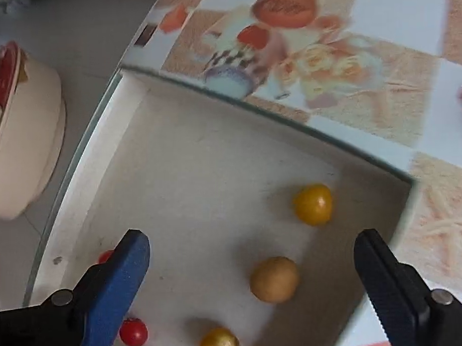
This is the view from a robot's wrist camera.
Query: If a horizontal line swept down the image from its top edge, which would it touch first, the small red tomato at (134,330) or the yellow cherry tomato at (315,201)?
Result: The yellow cherry tomato
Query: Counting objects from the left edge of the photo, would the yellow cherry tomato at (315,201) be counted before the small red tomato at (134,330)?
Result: No
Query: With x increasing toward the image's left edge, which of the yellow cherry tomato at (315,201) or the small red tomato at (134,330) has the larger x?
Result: The small red tomato
